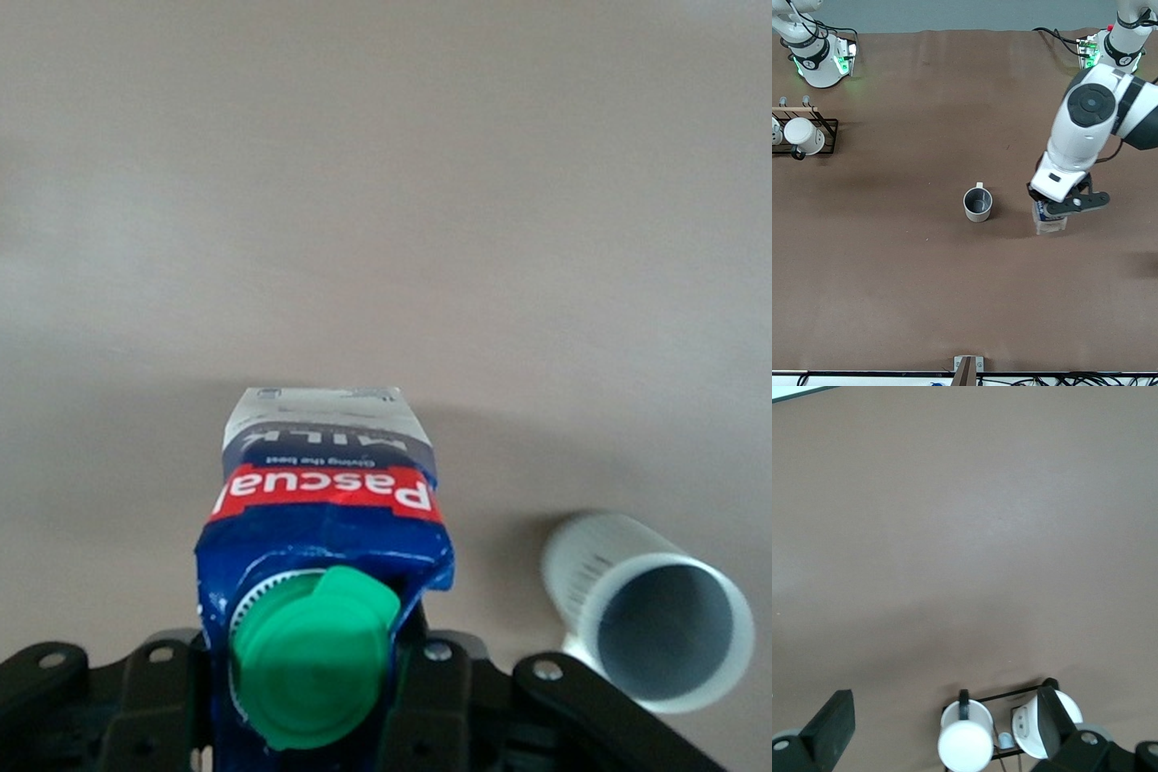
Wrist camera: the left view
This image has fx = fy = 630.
the point at (x=762, y=130) minus the carton located at (x=325, y=499) depth (inches) = 10
the point at (x=66, y=388) minus the point at (x=376, y=742) depth (inches) = 12
the point at (x=106, y=582) minus the point at (x=642, y=672) depth (inches) = 3
